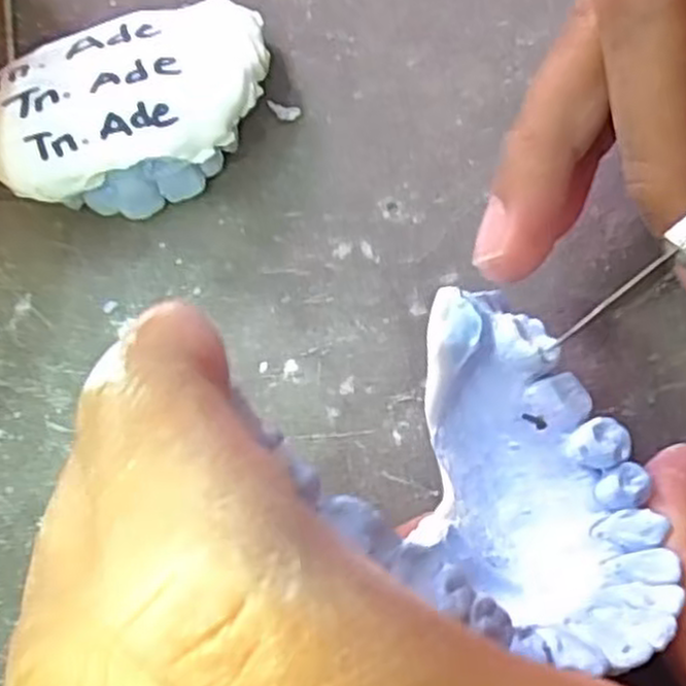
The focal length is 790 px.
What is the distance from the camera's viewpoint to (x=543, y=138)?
0.135m

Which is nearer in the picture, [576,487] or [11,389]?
[576,487]

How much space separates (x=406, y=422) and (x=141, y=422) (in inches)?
3.43

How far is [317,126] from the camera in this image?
19.3 centimetres

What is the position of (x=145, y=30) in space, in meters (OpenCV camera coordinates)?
(-0.042, -0.069, 0.191)

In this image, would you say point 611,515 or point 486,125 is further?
point 486,125

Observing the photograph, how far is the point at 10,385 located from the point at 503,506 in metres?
0.105

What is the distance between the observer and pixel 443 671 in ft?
0.199

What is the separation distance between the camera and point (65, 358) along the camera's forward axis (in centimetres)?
17.5

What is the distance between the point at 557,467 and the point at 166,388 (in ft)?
0.245

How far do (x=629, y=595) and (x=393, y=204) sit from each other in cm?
10.1

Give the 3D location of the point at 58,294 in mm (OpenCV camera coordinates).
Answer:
(-60, -10, 183)

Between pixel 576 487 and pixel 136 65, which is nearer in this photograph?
pixel 576 487

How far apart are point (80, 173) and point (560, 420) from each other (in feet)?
0.359

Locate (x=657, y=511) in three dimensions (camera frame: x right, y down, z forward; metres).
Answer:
(0.050, 0.027, 0.120)

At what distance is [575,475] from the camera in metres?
0.126

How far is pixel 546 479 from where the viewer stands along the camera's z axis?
130 millimetres

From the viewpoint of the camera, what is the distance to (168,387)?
7.8 cm

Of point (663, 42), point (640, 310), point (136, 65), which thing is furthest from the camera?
point (136, 65)

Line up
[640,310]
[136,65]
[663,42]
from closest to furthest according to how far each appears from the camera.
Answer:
[663,42], [640,310], [136,65]

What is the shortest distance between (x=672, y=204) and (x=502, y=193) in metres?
0.029

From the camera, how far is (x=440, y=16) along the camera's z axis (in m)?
0.202

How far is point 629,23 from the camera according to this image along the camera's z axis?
121 mm
